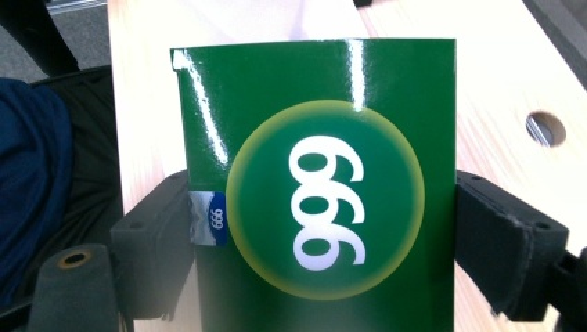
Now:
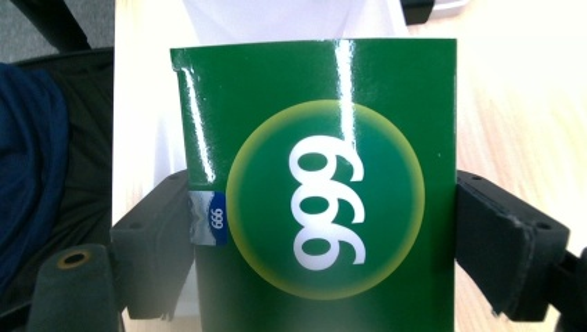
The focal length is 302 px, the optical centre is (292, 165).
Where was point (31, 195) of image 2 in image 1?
[43, 185]
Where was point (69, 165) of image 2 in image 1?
[75, 160]
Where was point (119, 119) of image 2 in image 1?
[121, 105]
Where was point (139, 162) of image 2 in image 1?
[142, 138]
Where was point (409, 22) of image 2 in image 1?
[357, 6]
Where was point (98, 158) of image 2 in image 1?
[101, 152]
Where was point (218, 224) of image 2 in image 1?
moved
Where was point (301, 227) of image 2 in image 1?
moved
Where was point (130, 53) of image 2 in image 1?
[125, 52]
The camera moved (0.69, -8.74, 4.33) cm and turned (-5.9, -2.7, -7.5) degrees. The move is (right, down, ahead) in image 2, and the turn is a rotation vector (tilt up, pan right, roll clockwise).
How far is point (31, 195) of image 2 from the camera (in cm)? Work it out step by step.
Same point in image 1: (43, 185)
Lens distortion: small
Corrected for the turn = (43, 185) rotated by (5.9, 2.7, 7.5) degrees = (67, 123)
Shift in y = 123 − 195 = -72 px
Pixels from centre = 123 − 165 = -42 px
Depth = (focal length × move down − pixels from centre × move ahead) / shift = (302 × (-8.74) − (-42) × 4.33) / (-72) = (-2639.48 − (-181.86)) / (-72) = -2457.62 / (-72) = 34.1 cm
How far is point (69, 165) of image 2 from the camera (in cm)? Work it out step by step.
Same point in image 1: (75, 160)
Lens distortion: small
Corrected for the turn = (75, 160) rotated by (5.9, 2.7, 7.5) degrees = (98, 103)
Shift in y = 103 − 165 = -62 px
Pixels from centre = 103 − 165 = -62 px
Depth = (focal length × move down − pixels from centre × move ahead) / shift = (302 × (-8.74) − (-62) × 4.33) / (-62) = (-2639.48 − (-268.46)) / (-62) = -2371.02 / (-62) = 38.2 cm
